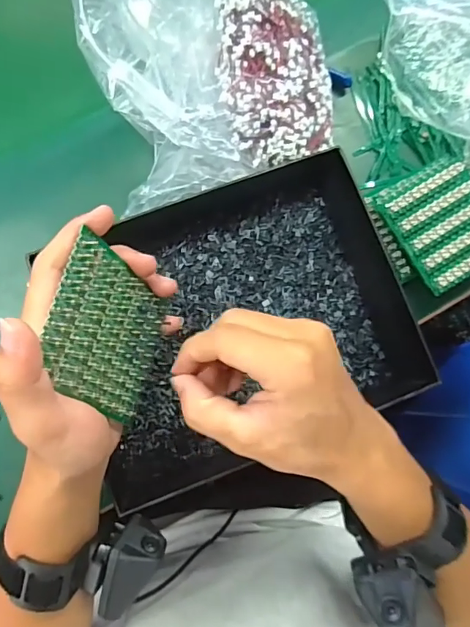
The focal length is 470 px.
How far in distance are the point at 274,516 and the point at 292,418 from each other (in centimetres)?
35.3

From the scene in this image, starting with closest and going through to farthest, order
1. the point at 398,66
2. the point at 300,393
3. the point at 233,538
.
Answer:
the point at 300,393, the point at 398,66, the point at 233,538

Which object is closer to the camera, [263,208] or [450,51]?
[263,208]

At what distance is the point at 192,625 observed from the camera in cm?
34.0

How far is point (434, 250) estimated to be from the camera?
40.5 centimetres

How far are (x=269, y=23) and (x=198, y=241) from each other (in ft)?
0.543

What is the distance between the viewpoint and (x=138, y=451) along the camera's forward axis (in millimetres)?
356

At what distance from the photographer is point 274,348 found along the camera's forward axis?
0.228 meters

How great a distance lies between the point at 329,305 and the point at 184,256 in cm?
12.0

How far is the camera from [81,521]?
0.862ft

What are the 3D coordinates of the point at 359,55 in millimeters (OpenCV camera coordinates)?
(115, -241, 461)

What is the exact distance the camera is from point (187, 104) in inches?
13.34

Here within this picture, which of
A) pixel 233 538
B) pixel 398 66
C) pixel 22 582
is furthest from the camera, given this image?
pixel 233 538

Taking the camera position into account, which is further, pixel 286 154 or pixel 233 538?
pixel 233 538

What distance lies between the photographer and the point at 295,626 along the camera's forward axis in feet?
1.020

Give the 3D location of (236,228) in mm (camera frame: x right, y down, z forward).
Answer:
(0, -67, 378)

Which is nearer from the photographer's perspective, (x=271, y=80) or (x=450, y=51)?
(x=271, y=80)

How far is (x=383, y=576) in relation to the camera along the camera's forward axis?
10.28 inches

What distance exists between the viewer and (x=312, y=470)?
0.251m

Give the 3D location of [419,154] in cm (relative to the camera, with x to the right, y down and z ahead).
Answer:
(16.3, -14.2, 44.4)

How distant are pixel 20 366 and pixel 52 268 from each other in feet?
0.211

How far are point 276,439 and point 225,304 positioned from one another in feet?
0.483

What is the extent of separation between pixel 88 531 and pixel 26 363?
0.139 metres
